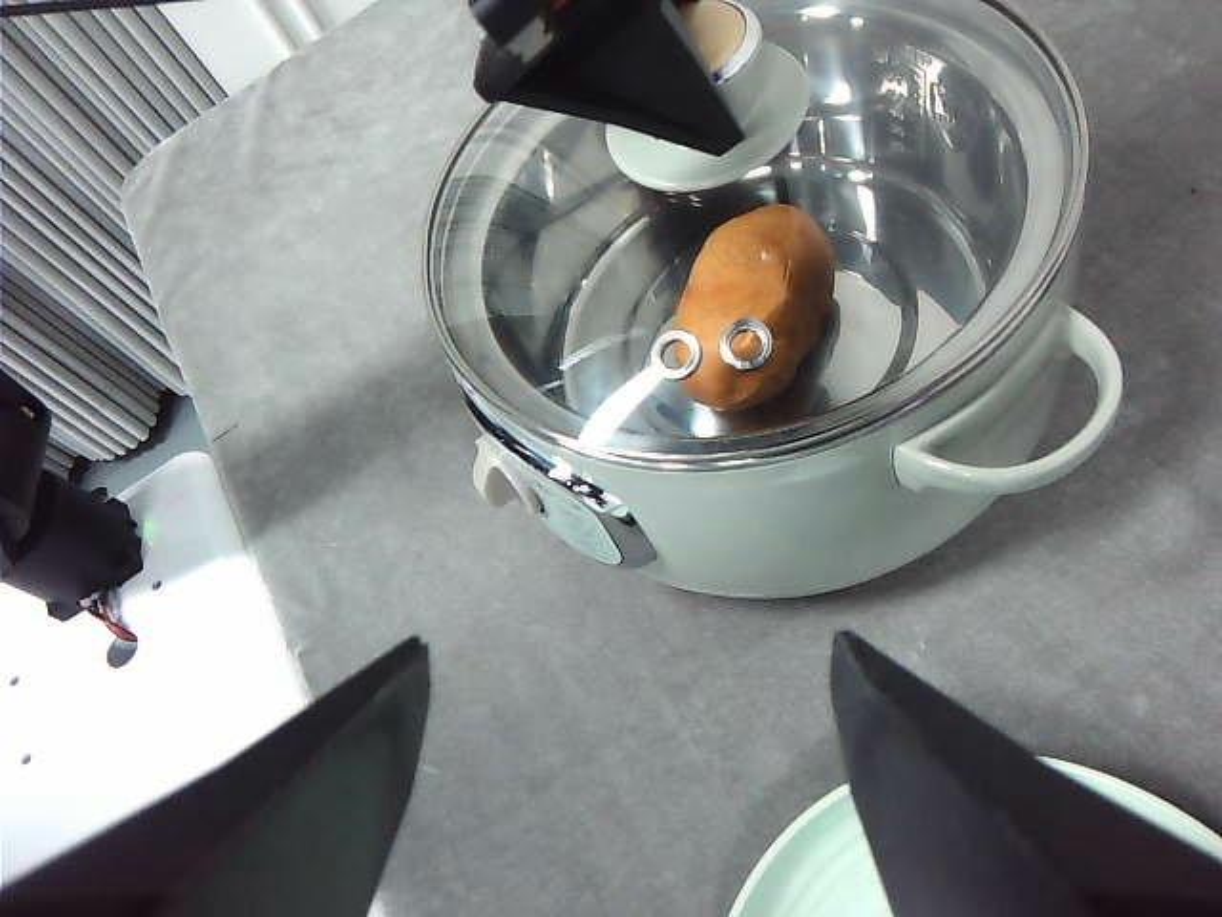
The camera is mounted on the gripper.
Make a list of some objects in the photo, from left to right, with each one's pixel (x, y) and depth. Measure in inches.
1. orange sweet potato: [770, 264], 13.3 in
2. light green plate: [821, 864], 12.4 in

